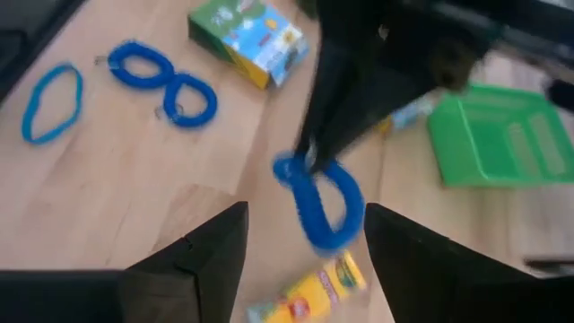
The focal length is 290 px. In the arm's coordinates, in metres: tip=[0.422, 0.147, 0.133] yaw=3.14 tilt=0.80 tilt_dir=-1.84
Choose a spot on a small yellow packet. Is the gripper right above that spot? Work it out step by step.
Small yellow packet: pixel (308, 301)
Where the gripper would land: (306, 217)
Error right in the picture ≈ 0.042 m
Error up in the picture ≈ -0.035 m
Picture right, in the arm's axes = (cos(yaw), sin(yaw)) = (cos(3.14), sin(3.14)) = (-1.000, 0.002)
Picture up, in the arm's axes = (-sin(yaw), cos(yaw)) = (-0.002, -1.000)
Move = error right · picture right + error up · picture up = 0.042 · (-1.000, 0.002) + (-0.035) · (-0.002, -1.000) = (-0.042, 0.035) m
Target = tip + move = (0.422, 0.147) + (-0.042, 0.035) = (0.380, 0.182) m
Length of the move = √((-0.042)² + 0.035²) = 0.055 m
Lined up (within 0.02 m)? 0.055 ≥ 0.02, so no
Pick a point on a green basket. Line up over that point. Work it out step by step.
Green basket: pixel (500, 140)
Where the gripper would land: (306, 217)
Error right in the picture ≈ 0.321 m
Error up in the picture ≈ 0.150 m
Picture right, in the arm's axes = (cos(yaw), sin(yaw)) = (cos(3.14), sin(3.14)) = (-1.000, 0.002)
Picture up, in the arm's axes = (-sin(yaw), cos(yaw)) = (-0.002, -1.000)
Move = error right · picture right + error up · picture up = 0.321 · (-1.000, 0.002) + 0.150 · (-0.002, -1.000) = (-0.321, -0.149) m
Target = tip + move = (0.422, 0.147) + (-0.321, -0.149) = (0.101, -0.002) m
Length of the move = √((-0.321)² + (-0.149)²) = 0.354 m
Already lined up (within 0.02 m)? 0.354 ≥ 0.02, so no
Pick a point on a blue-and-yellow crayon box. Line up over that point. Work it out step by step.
Blue-and-yellow crayon box: pixel (239, 28)
Where the gripper would land: (306, 217)
Error right in the picture ≈ -0.026 m
Error up in the picture ≈ 0.211 m
Picture right, in the arm's axes = (cos(yaw), sin(yaw)) = (cos(3.14), sin(3.14)) = (-1.000, 0.002)
Picture up, in the arm's axes = (-sin(yaw), cos(yaw)) = (-0.002, -1.000)
Move = error right · picture right + error up · picture up = -0.026 · (-1.000, 0.002) + 0.211 · (-0.002, -1.000) = (0.026, -0.211) m
Target = tip + move = (0.422, 0.147) + (0.026, -0.211) = (0.448, -0.064) m
Length of the move = √(0.026² + (-0.211)²) = 0.213 m
Already lined up (within 0.02 m)? 0.213 ≥ 0.02, so no
